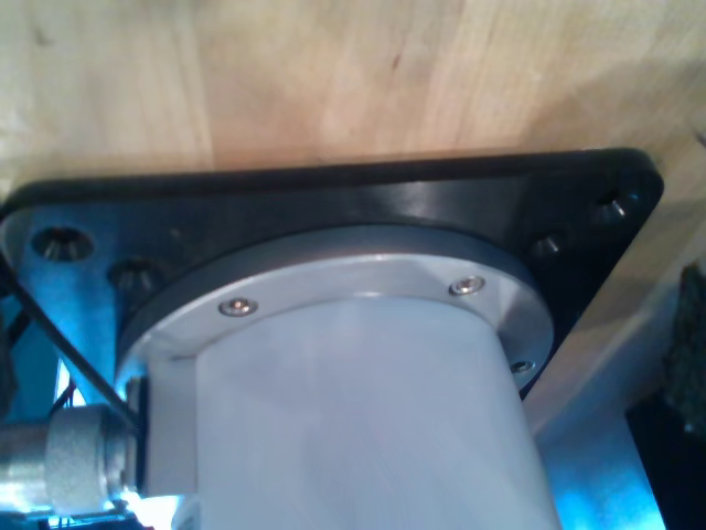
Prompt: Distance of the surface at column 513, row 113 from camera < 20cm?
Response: Yep

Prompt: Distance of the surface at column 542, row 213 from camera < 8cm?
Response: Nope

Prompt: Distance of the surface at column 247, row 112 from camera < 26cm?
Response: Yep

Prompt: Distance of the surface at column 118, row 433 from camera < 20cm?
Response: Yep

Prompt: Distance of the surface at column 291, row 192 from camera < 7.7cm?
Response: Nope

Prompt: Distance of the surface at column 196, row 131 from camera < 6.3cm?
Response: Nope

